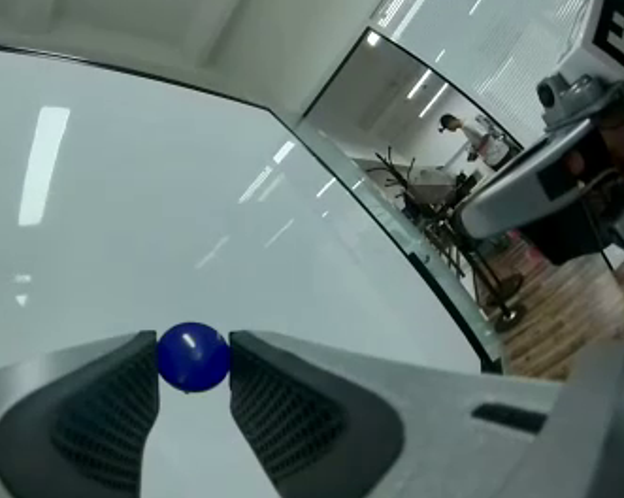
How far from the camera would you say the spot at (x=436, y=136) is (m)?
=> approx. 2.669 meters
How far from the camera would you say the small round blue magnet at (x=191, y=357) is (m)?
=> approx. 0.093 meters
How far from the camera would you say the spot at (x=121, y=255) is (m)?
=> approx. 0.189 meters
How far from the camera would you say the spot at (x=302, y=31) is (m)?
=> approx. 2.076 meters
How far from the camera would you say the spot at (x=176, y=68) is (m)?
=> approx. 1.832 meters
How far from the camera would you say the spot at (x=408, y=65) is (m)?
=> approx. 2.078 meters
